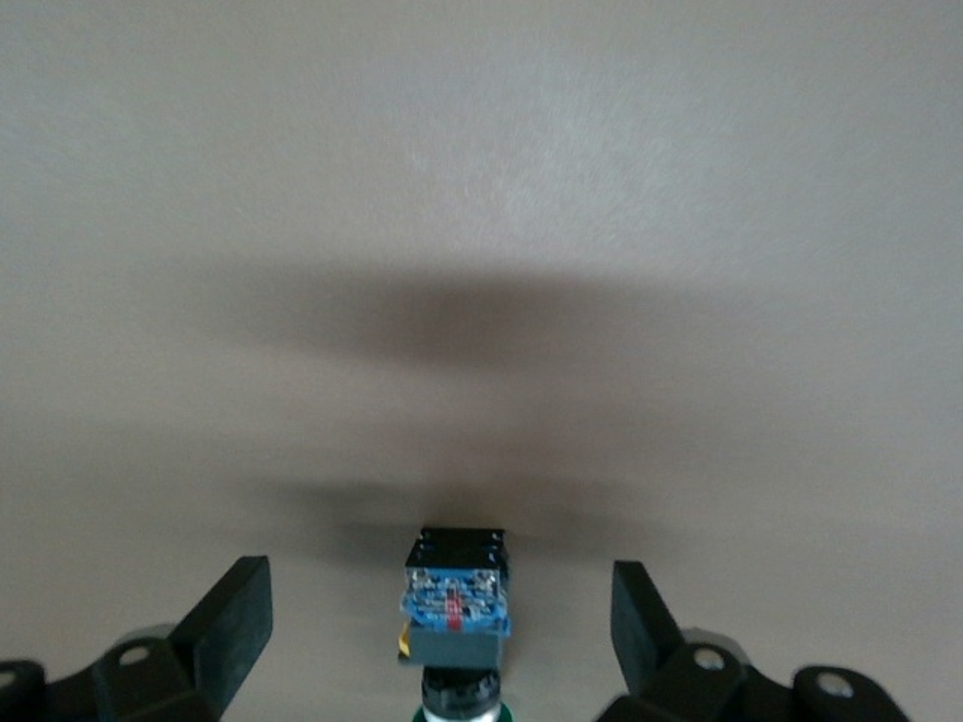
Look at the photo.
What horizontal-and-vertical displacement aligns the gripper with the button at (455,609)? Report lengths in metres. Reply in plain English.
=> Lining up the fingers on the button at (455,609) means moving them 0.001 meters right and 0.027 meters down.
